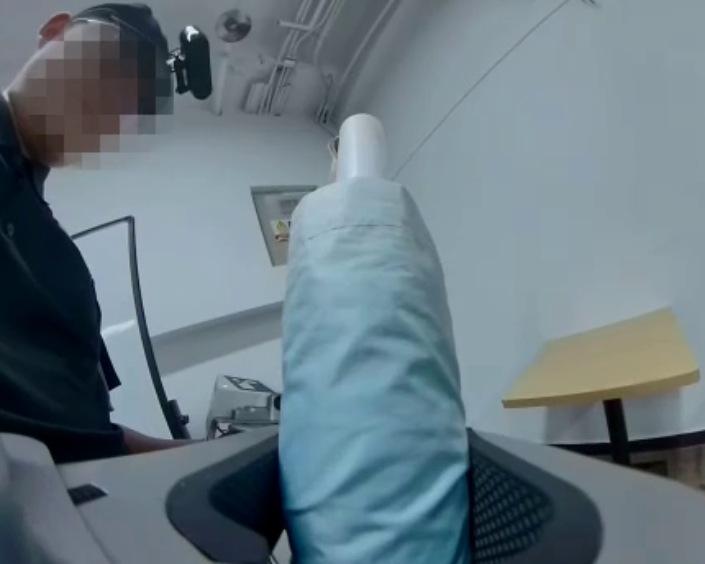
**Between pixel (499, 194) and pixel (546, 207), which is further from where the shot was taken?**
pixel (499, 194)

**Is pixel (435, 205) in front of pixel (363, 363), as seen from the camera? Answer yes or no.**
no

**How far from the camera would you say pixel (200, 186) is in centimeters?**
about 130.8 centimetres

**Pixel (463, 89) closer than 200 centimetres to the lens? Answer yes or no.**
yes

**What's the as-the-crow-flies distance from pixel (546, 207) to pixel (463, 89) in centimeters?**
about 83.1 centimetres

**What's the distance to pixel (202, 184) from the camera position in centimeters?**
about 131.9 centimetres

